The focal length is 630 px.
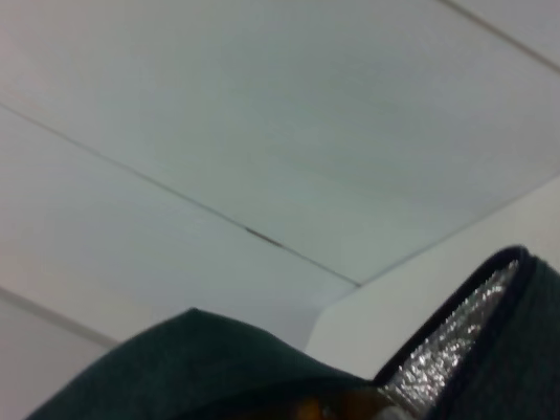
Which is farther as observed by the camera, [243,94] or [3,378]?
[3,378]

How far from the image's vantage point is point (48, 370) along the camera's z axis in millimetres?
1332

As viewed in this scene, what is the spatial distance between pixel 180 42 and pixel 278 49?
0.253ft

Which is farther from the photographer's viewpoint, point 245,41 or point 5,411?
point 5,411

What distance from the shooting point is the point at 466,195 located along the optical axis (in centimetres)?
50.1

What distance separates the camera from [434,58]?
1.320 feet

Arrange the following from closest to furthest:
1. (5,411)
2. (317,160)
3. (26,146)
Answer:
(317,160) < (26,146) < (5,411)

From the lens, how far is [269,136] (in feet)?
1.696

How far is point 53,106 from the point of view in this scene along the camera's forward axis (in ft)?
1.931

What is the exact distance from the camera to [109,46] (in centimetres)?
49.3

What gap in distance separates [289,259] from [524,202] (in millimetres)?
269

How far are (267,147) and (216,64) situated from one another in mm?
89

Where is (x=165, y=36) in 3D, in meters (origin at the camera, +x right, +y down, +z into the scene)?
(-0.083, -0.127, 0.462)

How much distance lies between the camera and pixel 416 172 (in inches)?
19.54

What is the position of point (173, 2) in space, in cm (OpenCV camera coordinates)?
(-7.3, -14.2, 43.4)

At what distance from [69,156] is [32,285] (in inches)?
22.57

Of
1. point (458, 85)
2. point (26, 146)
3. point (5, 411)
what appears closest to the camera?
point (458, 85)

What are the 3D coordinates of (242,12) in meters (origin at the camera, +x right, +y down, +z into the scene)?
(-0.025, -0.131, 0.421)

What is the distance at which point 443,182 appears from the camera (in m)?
0.497

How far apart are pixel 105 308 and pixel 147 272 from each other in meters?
0.285

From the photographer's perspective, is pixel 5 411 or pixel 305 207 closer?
pixel 305 207

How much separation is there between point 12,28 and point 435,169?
357 millimetres

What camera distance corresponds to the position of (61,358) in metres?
1.338
